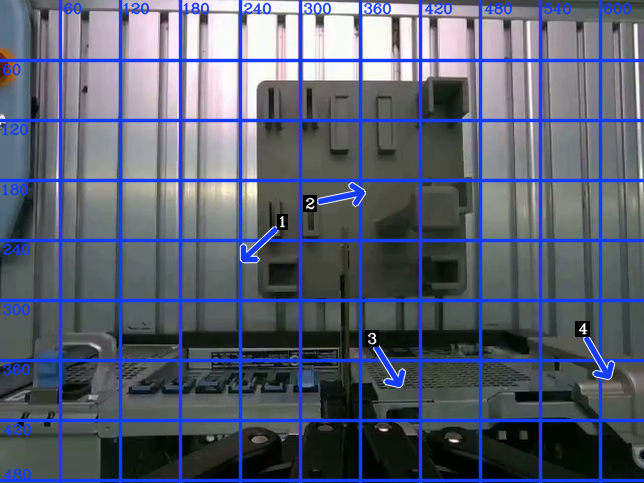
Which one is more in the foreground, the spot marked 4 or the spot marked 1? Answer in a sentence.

The spot marked 4 is nearer the lens.

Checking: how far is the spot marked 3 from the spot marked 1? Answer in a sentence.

They're about 20.0 centimeters apart.

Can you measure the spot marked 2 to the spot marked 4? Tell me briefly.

About 24.4 centimeters.

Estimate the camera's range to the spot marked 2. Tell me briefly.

Looks like 39.5 centimeters.

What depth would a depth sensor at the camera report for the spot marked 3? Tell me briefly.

Around 26.3 centimeters.

